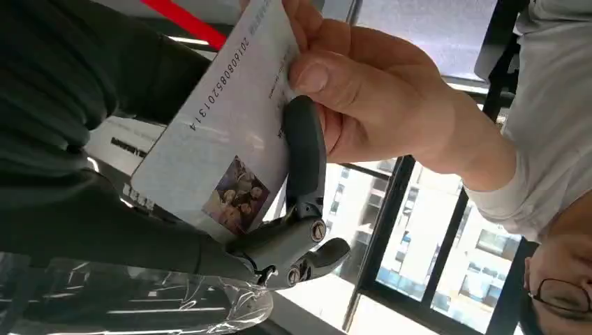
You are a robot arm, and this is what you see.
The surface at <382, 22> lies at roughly 237.3 centimeters from the camera.
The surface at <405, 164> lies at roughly 330.1 centimeters from the camera.
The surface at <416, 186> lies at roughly 322.6 centimeters from the camera.
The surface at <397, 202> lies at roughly 321.6 centimeters from the camera.
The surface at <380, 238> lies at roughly 312.3 centimeters from the camera.
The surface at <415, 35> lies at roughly 246.9 centimeters from the camera.
